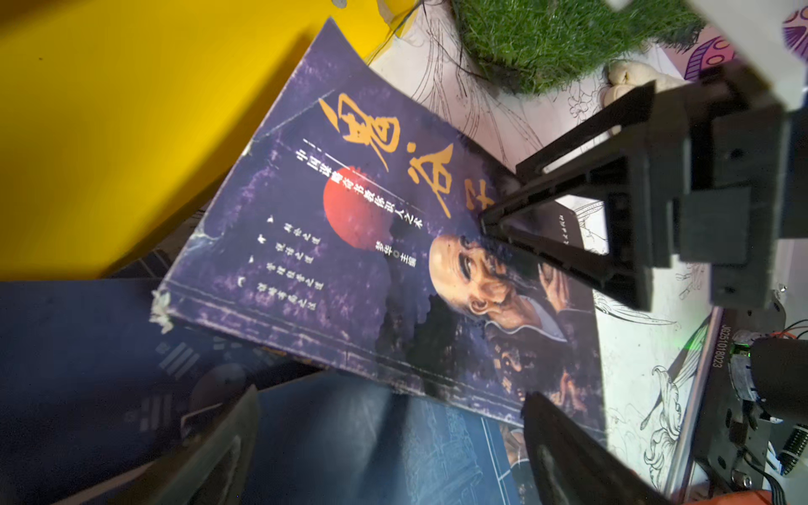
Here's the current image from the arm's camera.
remaining TCP advance to the dark portrait book seen at [338, 261]? Report lengths in mm.
About 42 millimetres.

L/R offset to the dark portrait book seen at [338, 261] from the tips? Report lengths in mm.
For the dark portrait book seen at [338, 261]: 22 millimetres to the left.

